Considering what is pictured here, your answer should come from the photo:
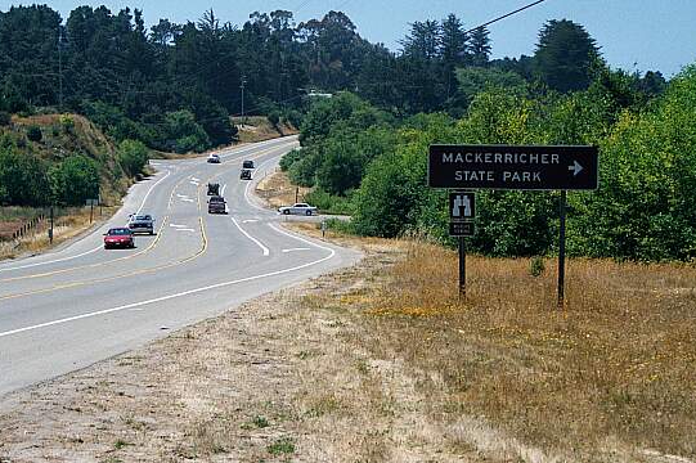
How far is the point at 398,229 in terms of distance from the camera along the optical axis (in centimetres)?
6586

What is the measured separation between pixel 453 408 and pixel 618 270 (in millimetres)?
21846

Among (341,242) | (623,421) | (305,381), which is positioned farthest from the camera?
(341,242)

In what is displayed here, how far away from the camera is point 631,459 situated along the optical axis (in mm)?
8589

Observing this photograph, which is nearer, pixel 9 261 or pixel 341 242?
pixel 9 261

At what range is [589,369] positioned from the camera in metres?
13.0

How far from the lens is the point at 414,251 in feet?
148

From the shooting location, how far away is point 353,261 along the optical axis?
43.4 m

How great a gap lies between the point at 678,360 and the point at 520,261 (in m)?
21.7

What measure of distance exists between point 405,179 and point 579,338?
161 feet

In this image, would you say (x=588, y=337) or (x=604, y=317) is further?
(x=604, y=317)

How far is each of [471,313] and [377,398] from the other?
8.88 metres

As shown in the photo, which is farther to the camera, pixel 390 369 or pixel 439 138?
pixel 439 138

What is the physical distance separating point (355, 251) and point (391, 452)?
44.3 meters

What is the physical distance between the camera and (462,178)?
2182 cm

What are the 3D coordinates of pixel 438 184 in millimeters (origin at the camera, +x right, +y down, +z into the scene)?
(2009, -1048, 21897)

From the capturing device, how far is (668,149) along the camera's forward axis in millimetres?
40714

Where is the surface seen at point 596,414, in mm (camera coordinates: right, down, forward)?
(2588, 1911, 10262)

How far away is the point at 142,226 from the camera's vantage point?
6907 centimetres

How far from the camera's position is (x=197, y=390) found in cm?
1190

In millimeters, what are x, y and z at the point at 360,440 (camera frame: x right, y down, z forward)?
(120, 1960, 9200)

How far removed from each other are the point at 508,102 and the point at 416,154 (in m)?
17.2

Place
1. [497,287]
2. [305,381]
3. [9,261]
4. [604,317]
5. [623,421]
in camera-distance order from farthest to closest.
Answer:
[9,261] → [497,287] → [604,317] → [305,381] → [623,421]
